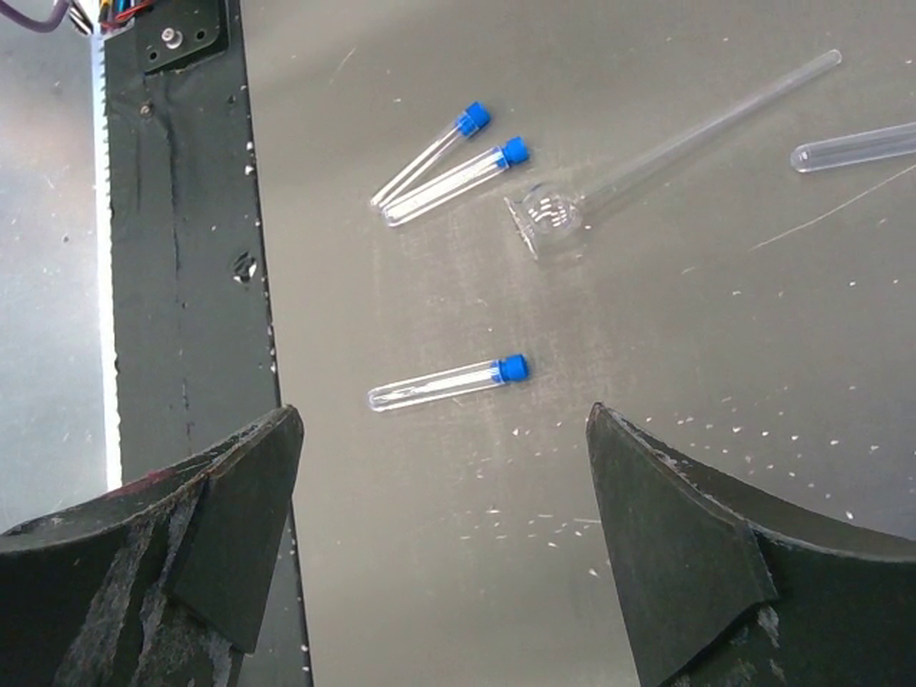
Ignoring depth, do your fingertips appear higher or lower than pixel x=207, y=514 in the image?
Higher.
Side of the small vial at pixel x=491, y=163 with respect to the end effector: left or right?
Right.
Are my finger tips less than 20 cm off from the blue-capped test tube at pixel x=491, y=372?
Yes.
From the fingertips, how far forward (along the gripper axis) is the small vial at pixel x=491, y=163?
19.2 cm.
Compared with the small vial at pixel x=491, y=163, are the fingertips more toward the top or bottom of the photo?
Bottom.
